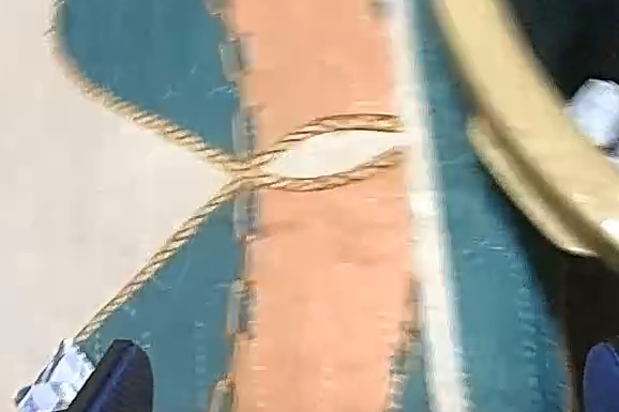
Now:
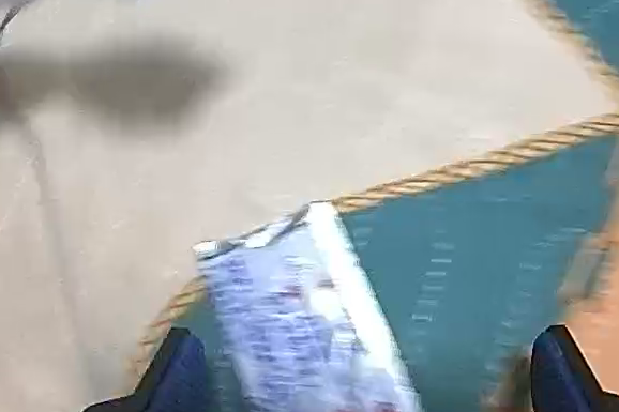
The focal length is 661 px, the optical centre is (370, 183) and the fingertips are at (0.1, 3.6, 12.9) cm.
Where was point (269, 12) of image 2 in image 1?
[14, 219]
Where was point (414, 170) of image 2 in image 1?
[115, 291]
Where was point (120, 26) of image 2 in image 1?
out of view
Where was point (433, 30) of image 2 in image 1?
[104, 183]
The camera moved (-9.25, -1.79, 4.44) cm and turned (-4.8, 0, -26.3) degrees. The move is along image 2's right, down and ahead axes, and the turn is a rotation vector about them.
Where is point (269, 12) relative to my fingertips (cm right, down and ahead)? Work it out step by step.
In image 1: (14, 219)
Lens distortion: too large to triangulate
Depth by eye ≈ 16.9 cm
Right of the camera ≈ -2.7 cm
Down from the camera ≈ -4.5 cm
Offset = (right, down, depth) − fingertips = (-2.7, -4.5, 16.9) − (0.1, 3.6, 12.9) = (-2.8, -8.1, 4.0) cm
Would the fingertips close on that exact spot? no
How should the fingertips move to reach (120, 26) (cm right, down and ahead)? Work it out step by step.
In image 1: out of view, so can't triangulate
Depth by eye ≈ 17.3 cm
Right of the camera ≈ -7.0 cm
Down from the camera ≈ -4.4 cm
Offset = (right, down, depth) − fingertips = (-7.0, -4.4, 17.3) − (0.1, 3.6, 12.9) = (-7.1, -8.0, 4.4) cm
Would the fingertips close on that exact spot? no
